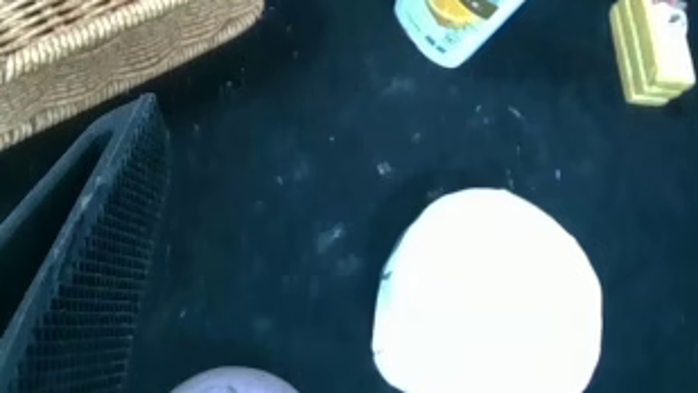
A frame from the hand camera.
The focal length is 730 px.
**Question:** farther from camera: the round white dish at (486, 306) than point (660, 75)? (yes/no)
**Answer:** No

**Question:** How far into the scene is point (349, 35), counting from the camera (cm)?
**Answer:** About 38.0 cm

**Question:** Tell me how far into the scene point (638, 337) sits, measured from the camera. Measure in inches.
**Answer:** About 15.0 in

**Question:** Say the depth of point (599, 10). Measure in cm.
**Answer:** About 44.2 cm

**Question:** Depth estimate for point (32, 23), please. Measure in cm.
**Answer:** About 32.4 cm

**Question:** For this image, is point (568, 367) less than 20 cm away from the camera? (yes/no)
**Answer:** No

